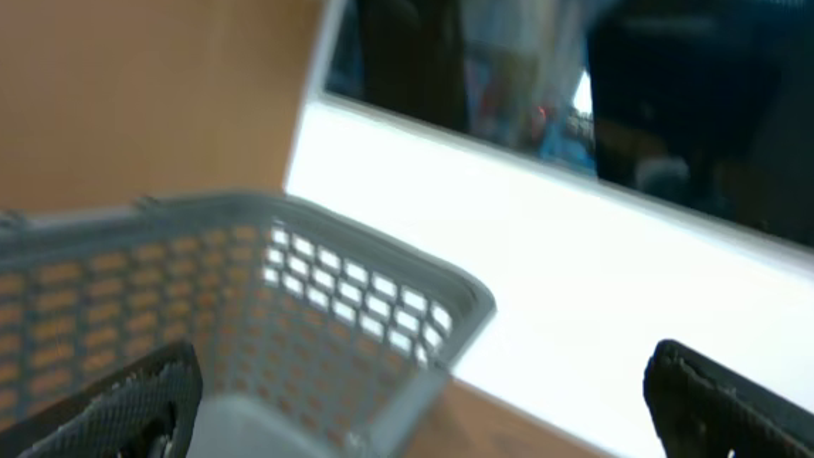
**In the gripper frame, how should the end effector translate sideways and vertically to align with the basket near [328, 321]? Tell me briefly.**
Move the gripper 9.5 cm left and 23.9 cm down.

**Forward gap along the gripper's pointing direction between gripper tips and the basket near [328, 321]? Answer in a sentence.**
Moving straight along its axis, the tool tip reaches the level of the basket near [328, 321] after 29.6 cm.

